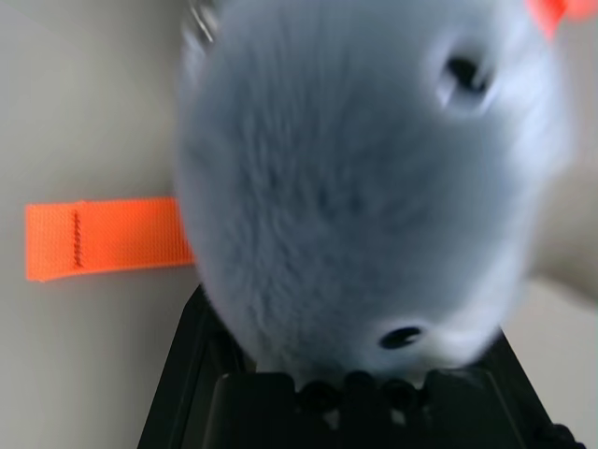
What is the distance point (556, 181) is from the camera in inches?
6.57

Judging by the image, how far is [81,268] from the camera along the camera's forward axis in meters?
0.13

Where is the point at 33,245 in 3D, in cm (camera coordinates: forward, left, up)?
(12.8, 9.3, -0.6)

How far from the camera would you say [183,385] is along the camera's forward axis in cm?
7.1

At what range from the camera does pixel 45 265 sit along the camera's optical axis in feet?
0.42

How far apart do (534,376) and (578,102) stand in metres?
0.13

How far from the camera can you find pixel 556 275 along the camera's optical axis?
0.15 m

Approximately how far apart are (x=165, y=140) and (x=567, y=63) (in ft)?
0.65

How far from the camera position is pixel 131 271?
0.13m

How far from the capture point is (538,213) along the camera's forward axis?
0.16 meters

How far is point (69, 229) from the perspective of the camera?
13.1 cm

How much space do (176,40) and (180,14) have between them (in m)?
0.01

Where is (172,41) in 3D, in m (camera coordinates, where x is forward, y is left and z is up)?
(0.157, 0.055, 0.080)

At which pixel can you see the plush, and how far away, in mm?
(363, 186), 73 mm
